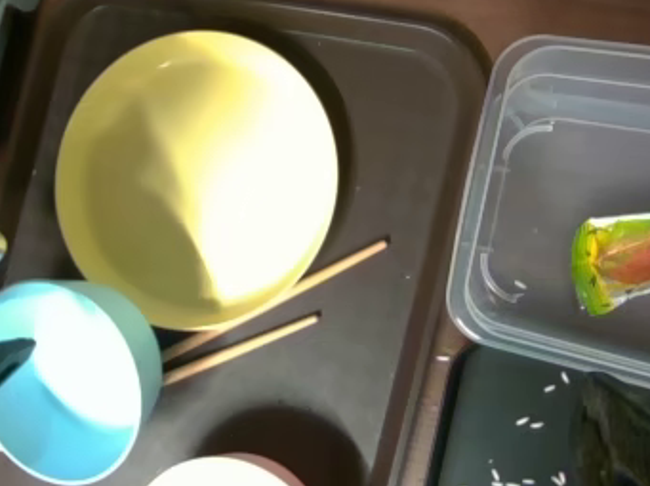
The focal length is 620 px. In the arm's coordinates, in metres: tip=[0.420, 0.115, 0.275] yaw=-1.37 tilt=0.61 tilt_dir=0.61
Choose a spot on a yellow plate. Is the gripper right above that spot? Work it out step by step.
Yellow plate: at (197, 170)
Where the gripper would land: (386, 315)
Gap right in the image ≈ -0.119 m
Gap up in the image ≈ 0.089 m
Image right, in the arm's axes = (cos(yaw), sin(yaw)) = (cos(-1.37), sin(-1.37)) = (0.199, -0.980)
Image up, in the arm's axes = (-sin(yaw), cos(yaw)) = (0.980, 0.199)
Move = gap right × image right + gap up × image up = -0.119 × (0.199, -0.980) + 0.089 × (0.980, 0.199) = (0.064, 0.134) m
Goal = tip + move = (0.420, 0.115) + (0.064, 0.134) = (0.484, 0.249) m
Distance to move = √(0.064² + 0.134²) = 0.148 m
Lined up (within 0.02 m)? 0.148 ≥ 0.02, so no
